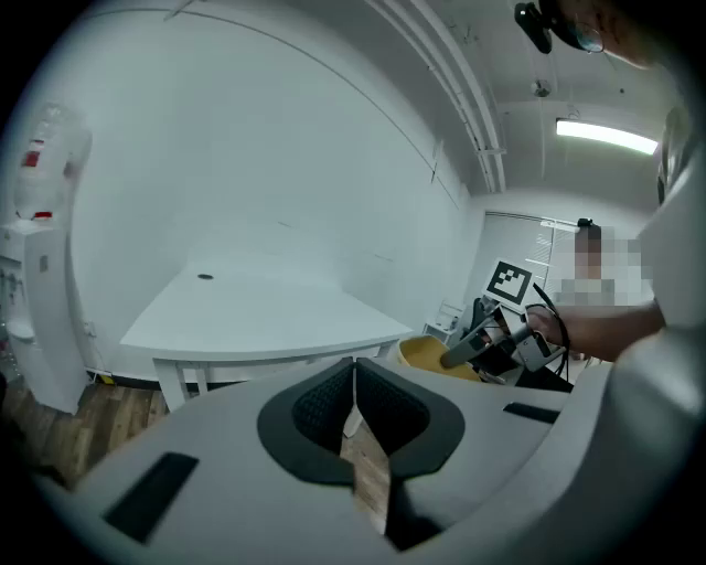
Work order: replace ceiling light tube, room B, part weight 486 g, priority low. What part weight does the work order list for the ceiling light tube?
The work order lists a part weight of 486 g.
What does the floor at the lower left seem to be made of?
It seems to be made of wood or wood-look planks.
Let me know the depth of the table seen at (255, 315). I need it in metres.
0.540 m
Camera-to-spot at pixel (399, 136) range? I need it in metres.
1.540 m
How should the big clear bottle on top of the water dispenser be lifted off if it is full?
With both hands, keeping it upright
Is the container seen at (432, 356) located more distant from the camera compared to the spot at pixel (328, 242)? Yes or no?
No
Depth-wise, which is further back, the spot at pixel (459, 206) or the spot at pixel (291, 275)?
The spot at pixel (459, 206)
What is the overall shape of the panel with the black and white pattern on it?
Square
